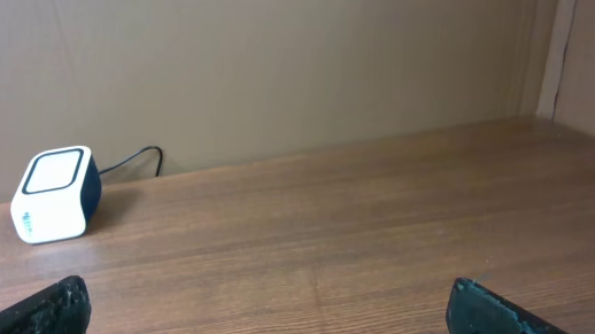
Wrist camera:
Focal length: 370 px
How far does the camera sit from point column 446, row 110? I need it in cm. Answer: 67.6 cm.
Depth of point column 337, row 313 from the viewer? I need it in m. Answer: 0.330 m.
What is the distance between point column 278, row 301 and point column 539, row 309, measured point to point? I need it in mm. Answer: 217 mm.
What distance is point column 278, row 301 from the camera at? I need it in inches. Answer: 13.7 in.
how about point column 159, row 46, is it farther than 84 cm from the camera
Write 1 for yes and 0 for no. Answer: 0
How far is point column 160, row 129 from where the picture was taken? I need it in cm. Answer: 60.0 cm.
